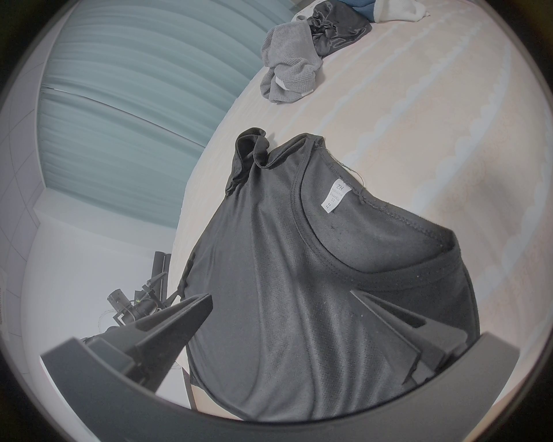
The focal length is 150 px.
Check the photo: how much farther is point column 197, row 142 than point column 364, row 344 in mm?
1220 mm
Check the photo: how much farther is point column 183, row 237 than point column 243, row 283 in mm?
451 mm
point column 165, row 247 or point column 239, row 232 nearer to camera
point column 239, row 232
